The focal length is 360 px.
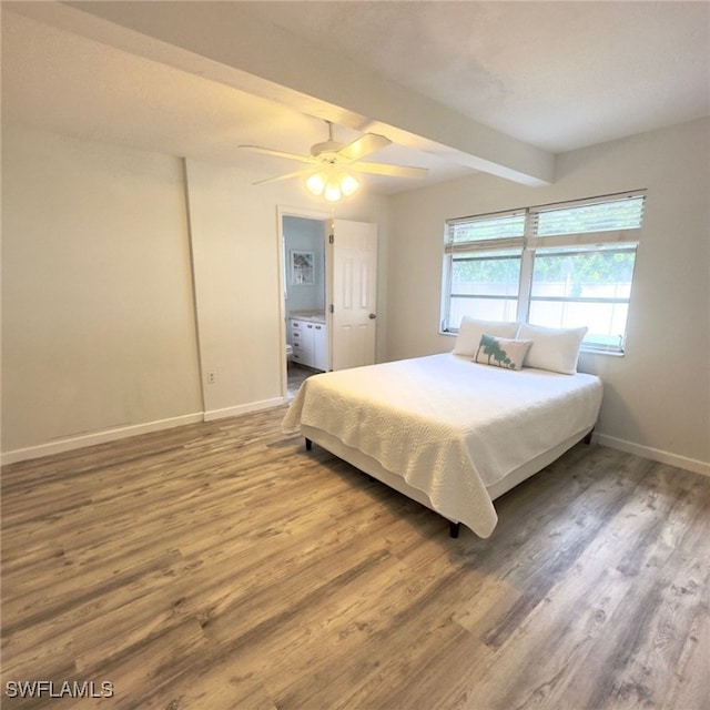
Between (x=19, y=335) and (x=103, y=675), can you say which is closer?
(x=103, y=675)

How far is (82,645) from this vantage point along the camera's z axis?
55.2 inches

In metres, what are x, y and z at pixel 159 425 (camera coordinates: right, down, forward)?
(-1.84, 0.66, 3.42)

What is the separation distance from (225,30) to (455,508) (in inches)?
93.9

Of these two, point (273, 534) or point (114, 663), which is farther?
point (273, 534)

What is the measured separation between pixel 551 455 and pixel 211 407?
10.0 ft

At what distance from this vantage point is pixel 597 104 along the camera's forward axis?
7.54 feet

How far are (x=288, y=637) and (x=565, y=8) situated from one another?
9.08 feet

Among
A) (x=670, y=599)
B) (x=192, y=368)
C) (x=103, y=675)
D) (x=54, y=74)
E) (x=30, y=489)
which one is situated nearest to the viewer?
(x=103, y=675)

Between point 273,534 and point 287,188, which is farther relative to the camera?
point 287,188

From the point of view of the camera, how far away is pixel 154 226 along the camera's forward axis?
3.19 metres

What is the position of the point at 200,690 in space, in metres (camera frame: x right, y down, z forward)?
(-0.53, 1.15, 1.24)

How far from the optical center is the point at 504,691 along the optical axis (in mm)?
1245

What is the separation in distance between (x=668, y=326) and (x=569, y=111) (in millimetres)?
1719

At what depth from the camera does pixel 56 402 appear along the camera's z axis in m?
2.92

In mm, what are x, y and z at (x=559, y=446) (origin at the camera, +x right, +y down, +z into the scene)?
(1487, 665, 2645)

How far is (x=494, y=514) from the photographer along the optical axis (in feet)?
5.95

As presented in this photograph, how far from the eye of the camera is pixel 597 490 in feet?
8.12

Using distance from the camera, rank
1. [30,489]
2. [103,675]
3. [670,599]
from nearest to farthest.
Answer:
[103,675]
[670,599]
[30,489]

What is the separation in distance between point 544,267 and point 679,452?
5.99 feet

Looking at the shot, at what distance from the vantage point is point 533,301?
3.55m

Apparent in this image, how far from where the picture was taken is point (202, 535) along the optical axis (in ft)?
6.61

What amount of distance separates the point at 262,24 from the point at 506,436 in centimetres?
232
